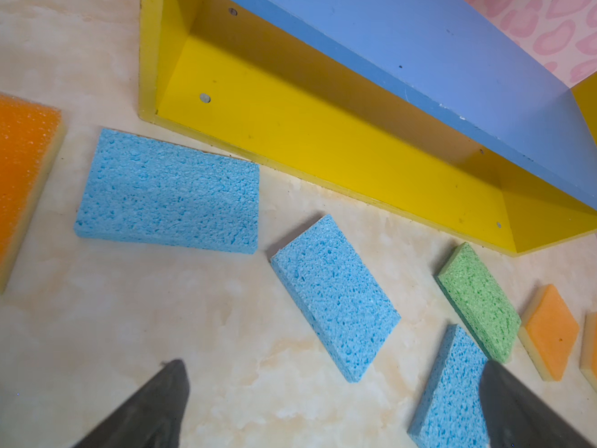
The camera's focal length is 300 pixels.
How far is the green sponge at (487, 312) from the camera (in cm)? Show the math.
Actual span: about 12.0 cm
Opposite edges: (450, 257), (511, 348)
Span in pixels = sqrt((511 - 450)^2 + (348 - 257)^2) = 110 px
Distance = focal length * actual span / span in pixels = 300 * 12.0 / 110 = 32.7 cm
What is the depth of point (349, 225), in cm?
32.5
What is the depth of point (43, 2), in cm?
25.3
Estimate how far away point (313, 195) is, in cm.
31.7
